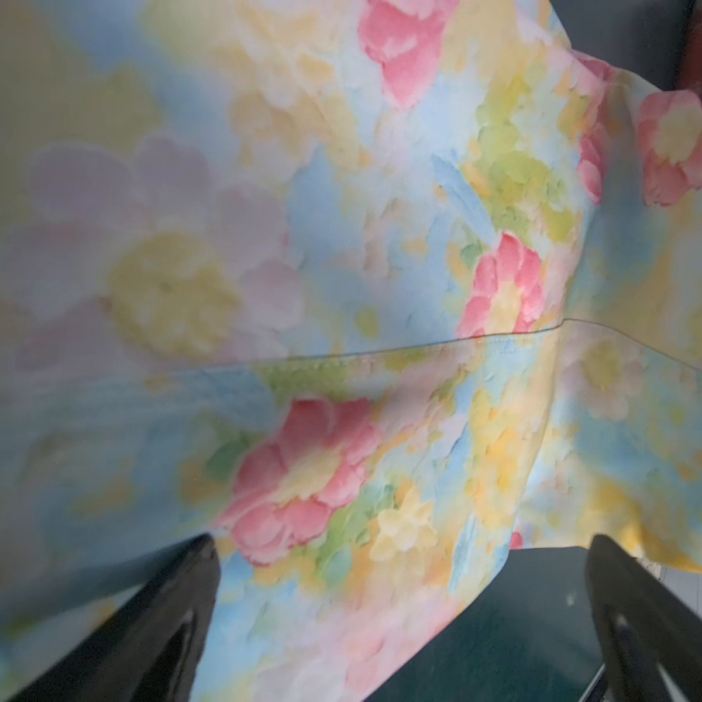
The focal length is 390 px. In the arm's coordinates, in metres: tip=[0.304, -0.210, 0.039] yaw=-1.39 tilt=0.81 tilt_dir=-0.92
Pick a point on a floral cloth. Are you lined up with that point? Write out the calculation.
Floral cloth: at (376, 296)
Where the gripper would land, going straight down: (341, 525)
Error right in the image ≈ 0.011 m
Error up in the image ≈ 0.060 m
Image right, in the arm's axes = (cos(yaw), sin(yaw)) = (cos(-1.39), sin(-1.39)) = (0.180, -0.984)
Image up, in the arm's axes = (-sin(yaw), cos(yaw)) = (0.984, 0.180)
Move = error right * image right + error up * image up = 0.011 * (0.180, -0.984) + 0.060 * (0.984, 0.180) = (0.061, 0.000) m
New position = tip + move = (0.304, -0.210) + (0.061, 0.000) = (0.365, -0.210) m
Length of the move = sqrt(0.061^2 + 0.000^2) = 0.061 m
Lined up (within 0.02 m)? 0.061 >= 0.02, so no
